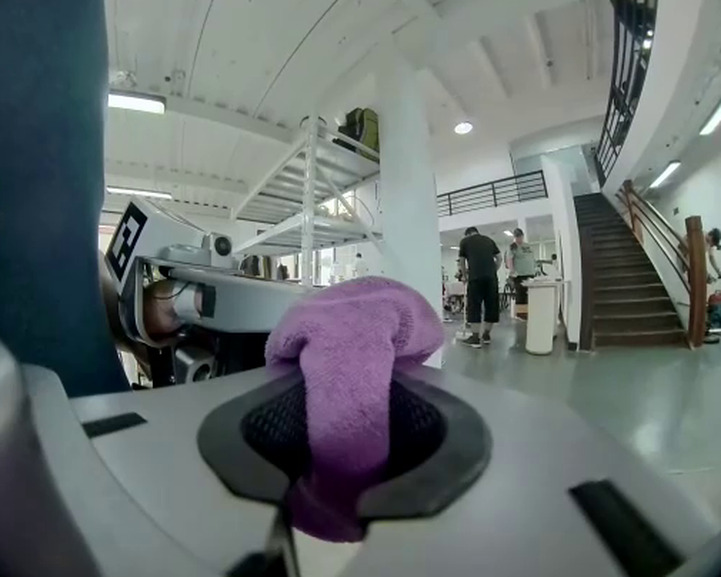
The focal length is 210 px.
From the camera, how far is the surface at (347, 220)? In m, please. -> 1.10
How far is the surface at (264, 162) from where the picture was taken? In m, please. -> 2.73
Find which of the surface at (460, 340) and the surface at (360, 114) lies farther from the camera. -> surface at (460, 340)
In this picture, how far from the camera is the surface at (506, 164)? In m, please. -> 5.10
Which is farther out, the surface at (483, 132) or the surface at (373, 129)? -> surface at (483, 132)
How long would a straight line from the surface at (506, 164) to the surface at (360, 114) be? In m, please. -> 6.54
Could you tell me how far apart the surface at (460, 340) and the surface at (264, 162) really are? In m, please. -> 3.78
